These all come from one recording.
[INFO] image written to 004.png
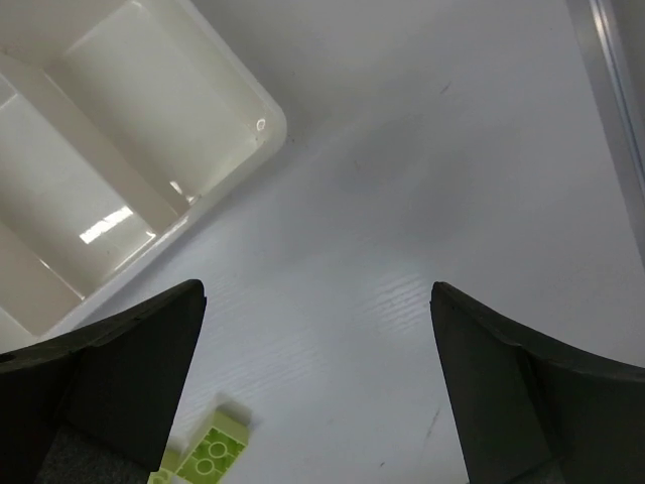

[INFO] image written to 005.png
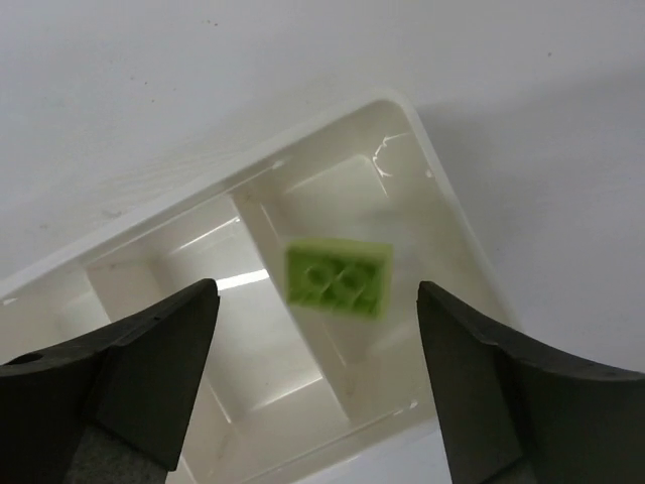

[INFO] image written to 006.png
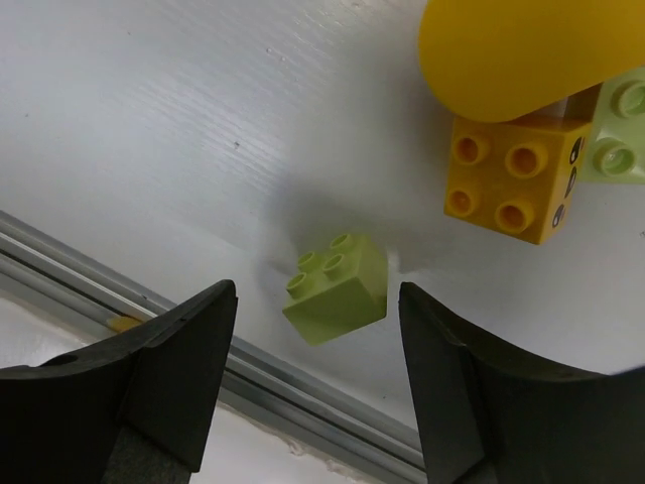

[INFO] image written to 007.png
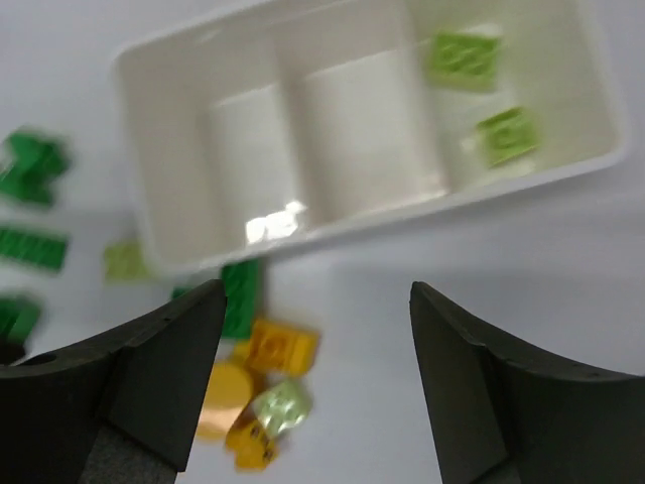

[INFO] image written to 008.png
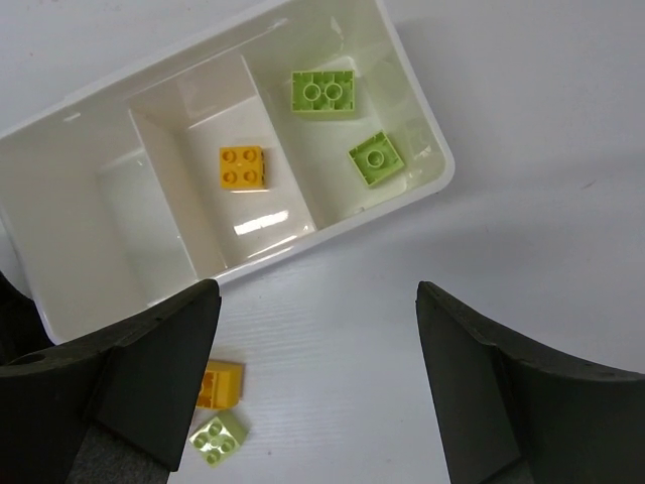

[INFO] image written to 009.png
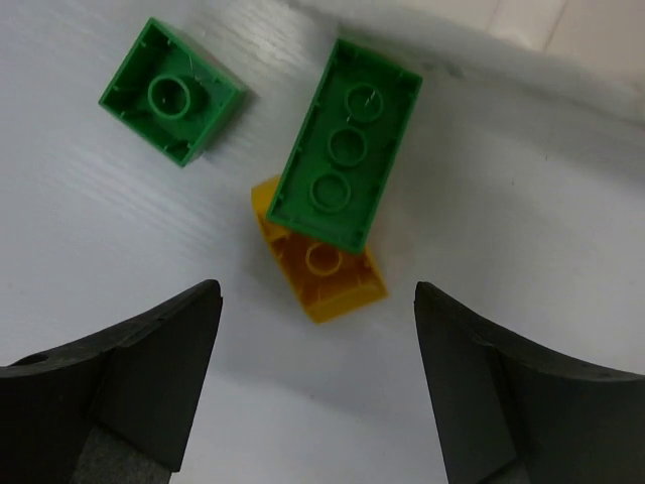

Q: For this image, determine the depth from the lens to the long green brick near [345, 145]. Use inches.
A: roughly 5.0 inches
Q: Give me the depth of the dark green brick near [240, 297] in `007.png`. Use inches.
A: roughly 11.5 inches
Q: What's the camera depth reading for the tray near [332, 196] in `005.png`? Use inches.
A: roughly 10.0 inches
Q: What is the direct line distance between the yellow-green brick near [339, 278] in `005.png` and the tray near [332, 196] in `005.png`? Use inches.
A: roughly 4.0 inches
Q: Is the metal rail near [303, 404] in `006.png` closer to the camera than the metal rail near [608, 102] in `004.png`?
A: yes
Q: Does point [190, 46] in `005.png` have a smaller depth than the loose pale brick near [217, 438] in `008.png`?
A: yes
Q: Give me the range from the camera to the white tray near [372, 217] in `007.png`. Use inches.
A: roughly 8.4 inches
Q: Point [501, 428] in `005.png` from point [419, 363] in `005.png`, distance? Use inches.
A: roughly 6.2 inches
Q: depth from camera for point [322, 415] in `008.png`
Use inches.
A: roughly 12.9 inches
